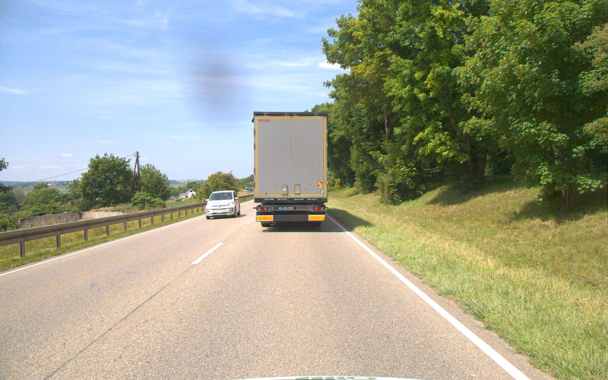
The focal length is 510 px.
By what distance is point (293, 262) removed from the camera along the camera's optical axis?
10.5 metres

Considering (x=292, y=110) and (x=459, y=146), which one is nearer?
(x=292, y=110)

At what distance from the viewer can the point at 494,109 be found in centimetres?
1778

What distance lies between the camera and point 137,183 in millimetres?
72464

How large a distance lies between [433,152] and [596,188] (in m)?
10.8

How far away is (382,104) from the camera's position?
36481mm

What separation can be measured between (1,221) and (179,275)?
5091 centimetres

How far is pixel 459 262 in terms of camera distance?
1011cm

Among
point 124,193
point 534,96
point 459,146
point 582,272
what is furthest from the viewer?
point 124,193

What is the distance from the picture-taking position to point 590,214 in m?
15.4

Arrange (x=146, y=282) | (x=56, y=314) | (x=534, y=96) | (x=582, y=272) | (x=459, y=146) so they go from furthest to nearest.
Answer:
(x=459, y=146), (x=534, y=96), (x=582, y=272), (x=146, y=282), (x=56, y=314)

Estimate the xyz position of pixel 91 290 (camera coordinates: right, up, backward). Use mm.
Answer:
(-3410, -1550, -8028)

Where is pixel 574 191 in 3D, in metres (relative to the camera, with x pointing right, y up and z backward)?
(8.75, -0.14, -16.85)

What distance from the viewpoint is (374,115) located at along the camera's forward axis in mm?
43945

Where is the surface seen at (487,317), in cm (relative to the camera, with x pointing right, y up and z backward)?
(208, -145, -596)

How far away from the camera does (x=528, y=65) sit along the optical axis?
14899 mm

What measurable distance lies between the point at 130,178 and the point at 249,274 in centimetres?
6763

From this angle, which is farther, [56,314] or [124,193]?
[124,193]

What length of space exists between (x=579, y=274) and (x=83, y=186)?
70.1 meters

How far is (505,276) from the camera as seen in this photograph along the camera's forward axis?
863cm

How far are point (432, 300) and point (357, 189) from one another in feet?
192

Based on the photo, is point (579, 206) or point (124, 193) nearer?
point (579, 206)

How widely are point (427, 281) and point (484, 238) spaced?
26.5ft
